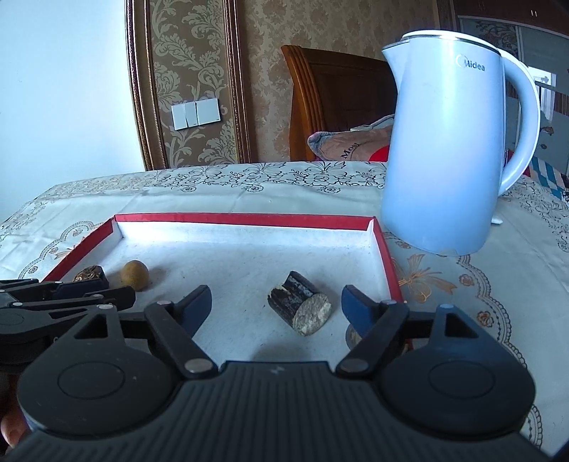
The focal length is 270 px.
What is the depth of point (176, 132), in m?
0.839
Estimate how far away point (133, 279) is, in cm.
21.7
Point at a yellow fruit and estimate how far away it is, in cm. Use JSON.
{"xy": [135, 276], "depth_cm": 21.8}
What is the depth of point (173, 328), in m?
0.072
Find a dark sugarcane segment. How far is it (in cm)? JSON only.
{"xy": [305, 308], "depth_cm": 16.8}
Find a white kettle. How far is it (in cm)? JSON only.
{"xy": [447, 175], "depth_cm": 21.8}
